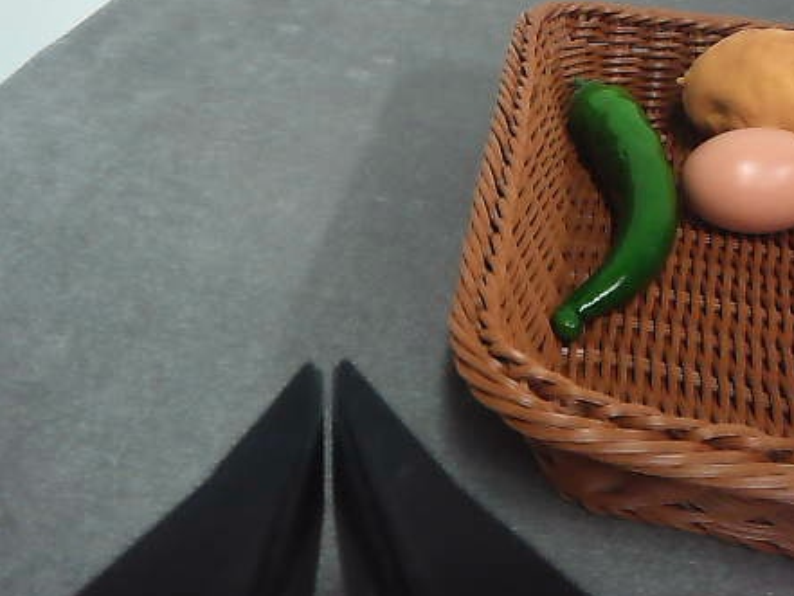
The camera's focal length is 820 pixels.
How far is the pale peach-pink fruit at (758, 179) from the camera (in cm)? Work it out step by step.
Real size ≈ 4.4 cm
Opposite edges: (758, 128), (758, 233)
Size in pixels = 233 - 128 = 105 px
Distance = focal length · real size / size in pixels = 820 · 4.4 / 105 = 34.4 cm
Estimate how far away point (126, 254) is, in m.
0.33
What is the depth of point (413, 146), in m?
0.42
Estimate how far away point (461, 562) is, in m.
0.07
